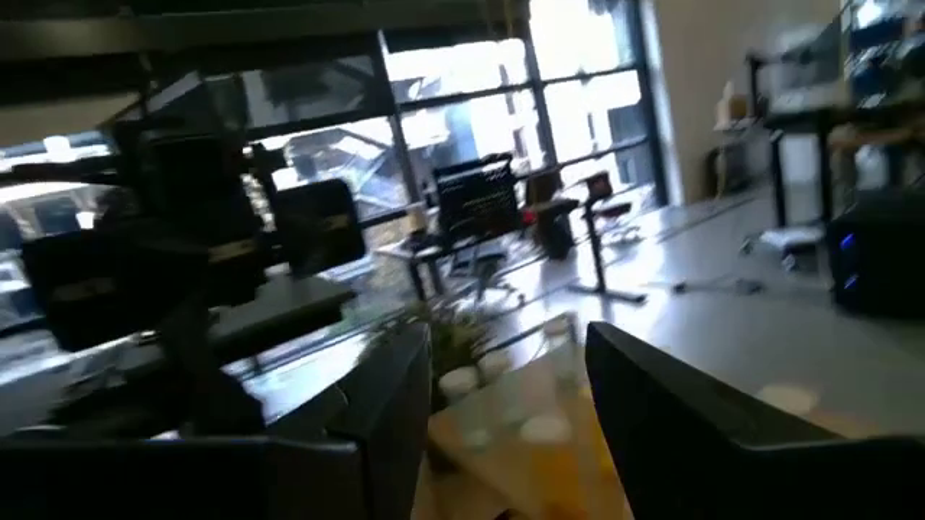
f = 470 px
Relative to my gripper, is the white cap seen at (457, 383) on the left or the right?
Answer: Left, that's it.
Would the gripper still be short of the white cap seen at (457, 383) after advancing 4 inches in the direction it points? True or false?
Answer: true
